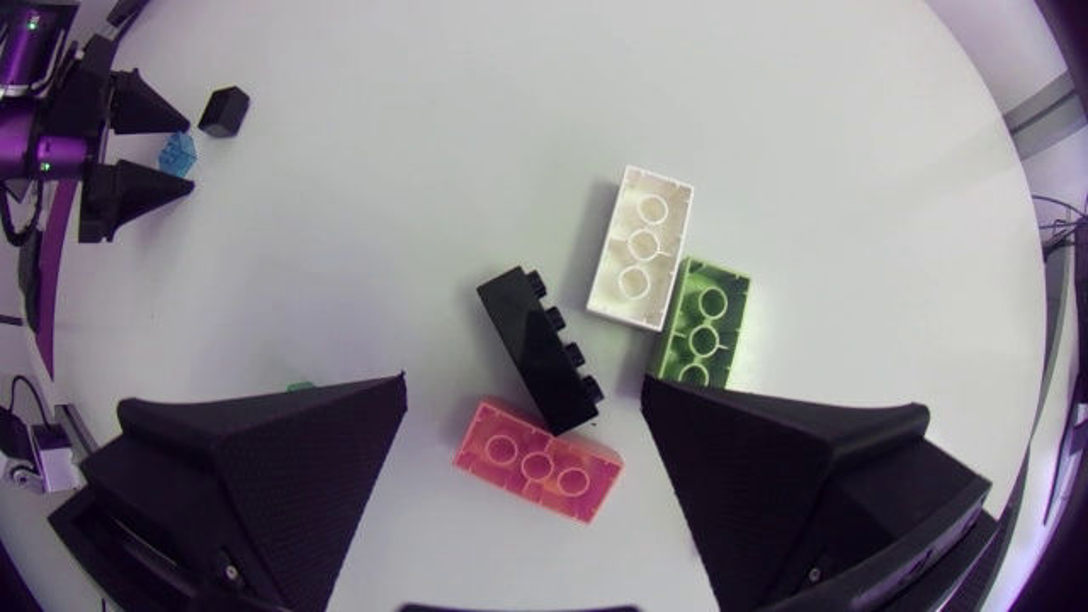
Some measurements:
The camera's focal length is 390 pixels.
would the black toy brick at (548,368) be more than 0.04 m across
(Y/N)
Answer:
N
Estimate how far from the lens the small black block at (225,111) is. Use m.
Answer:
Roughly 0.182 m from the viewpoint.
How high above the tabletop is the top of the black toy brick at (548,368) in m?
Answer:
It reaches 0.031 m.
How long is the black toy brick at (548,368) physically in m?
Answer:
I'd guess 0.062 m.
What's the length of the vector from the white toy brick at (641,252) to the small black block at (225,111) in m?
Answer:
It comes to 0.276 m.
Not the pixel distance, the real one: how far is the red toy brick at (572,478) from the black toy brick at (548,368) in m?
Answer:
Looks like 0.049 m.
